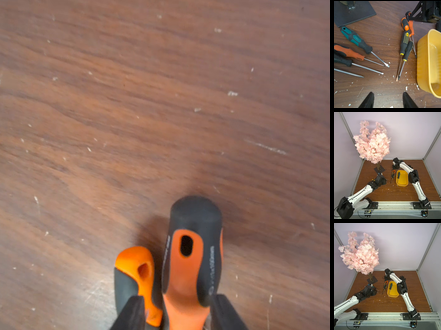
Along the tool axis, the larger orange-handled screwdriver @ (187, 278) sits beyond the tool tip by 10 mm.
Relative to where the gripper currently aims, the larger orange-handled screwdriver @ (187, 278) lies 4 mm right and 7 mm up.
